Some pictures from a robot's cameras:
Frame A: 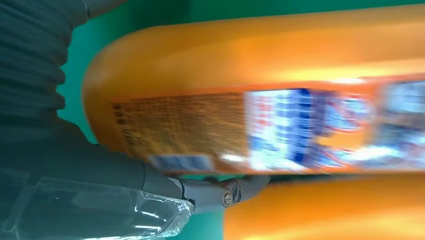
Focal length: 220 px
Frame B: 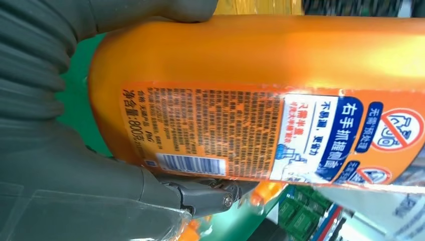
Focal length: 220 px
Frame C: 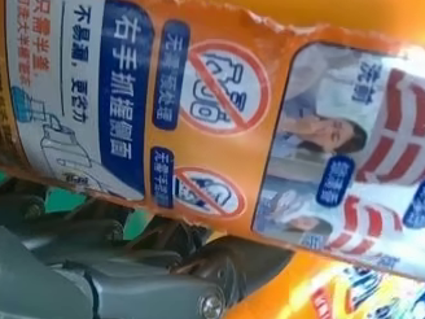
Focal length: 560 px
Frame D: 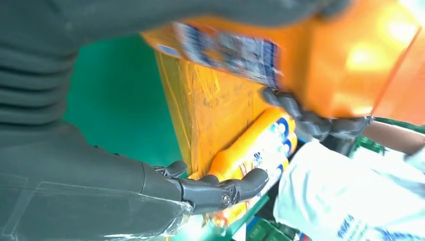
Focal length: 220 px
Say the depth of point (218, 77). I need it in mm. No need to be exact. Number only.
377

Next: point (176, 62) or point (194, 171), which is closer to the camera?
point (176, 62)

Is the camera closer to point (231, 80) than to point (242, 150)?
Yes.

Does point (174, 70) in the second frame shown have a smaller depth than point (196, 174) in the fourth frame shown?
Yes.

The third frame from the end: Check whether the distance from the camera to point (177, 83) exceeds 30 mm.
Yes.

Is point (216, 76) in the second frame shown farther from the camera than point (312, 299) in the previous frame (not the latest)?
No.

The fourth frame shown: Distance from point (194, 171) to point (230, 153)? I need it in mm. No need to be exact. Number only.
87

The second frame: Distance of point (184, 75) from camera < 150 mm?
Yes.

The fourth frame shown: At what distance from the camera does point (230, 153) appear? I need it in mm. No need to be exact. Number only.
473

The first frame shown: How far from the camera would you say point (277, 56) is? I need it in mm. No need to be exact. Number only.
76

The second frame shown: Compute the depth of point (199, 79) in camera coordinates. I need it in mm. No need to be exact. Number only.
81

